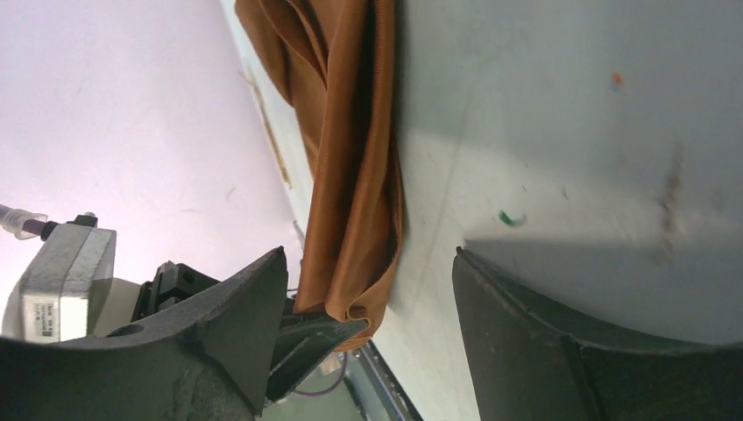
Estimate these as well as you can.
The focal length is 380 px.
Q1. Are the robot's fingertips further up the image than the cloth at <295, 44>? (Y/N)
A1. N

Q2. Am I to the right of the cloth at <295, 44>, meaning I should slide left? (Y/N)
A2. Y

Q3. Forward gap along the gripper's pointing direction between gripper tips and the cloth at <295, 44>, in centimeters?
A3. 10.3

